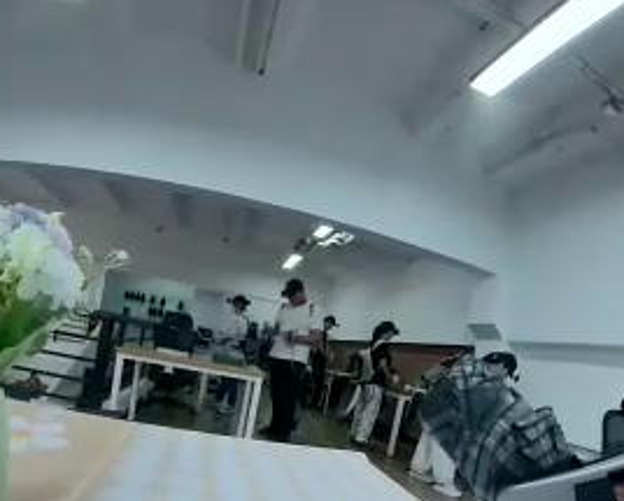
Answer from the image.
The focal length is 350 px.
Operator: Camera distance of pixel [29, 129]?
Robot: 2745 mm
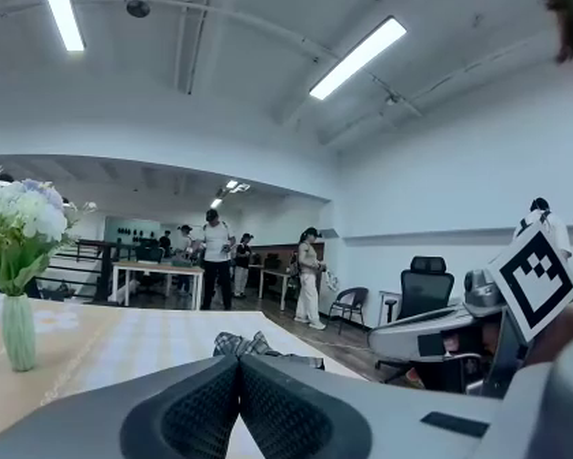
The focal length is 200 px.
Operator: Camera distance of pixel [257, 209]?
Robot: 6283 mm
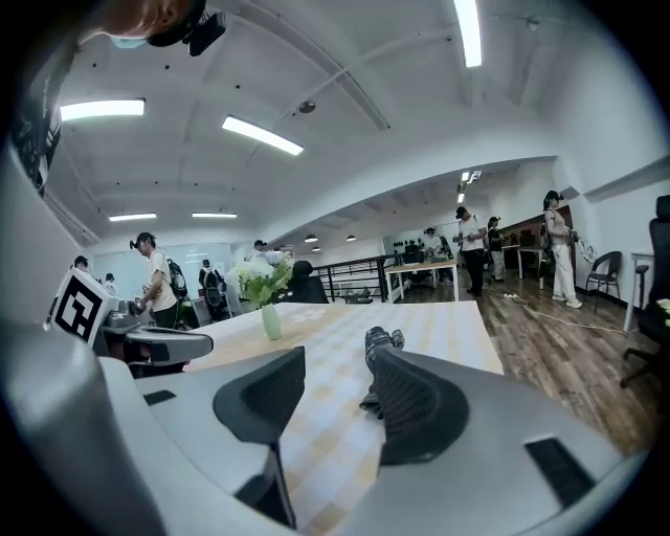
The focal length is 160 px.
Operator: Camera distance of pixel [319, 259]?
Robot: 6161 mm
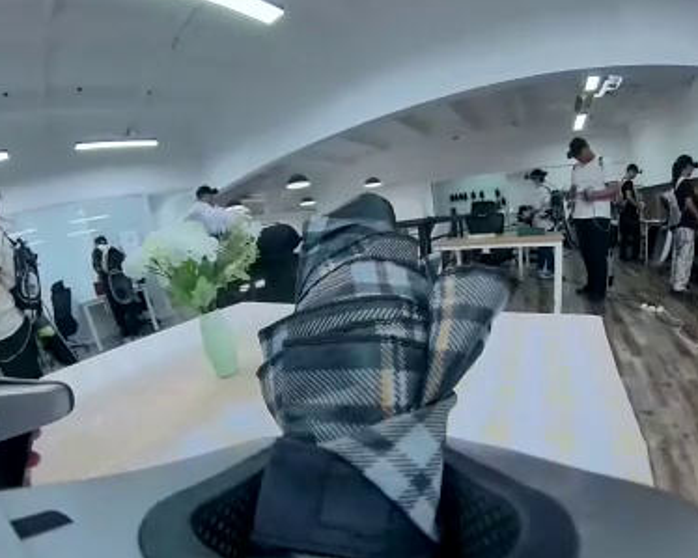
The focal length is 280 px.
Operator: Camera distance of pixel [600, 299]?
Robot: 2511 mm
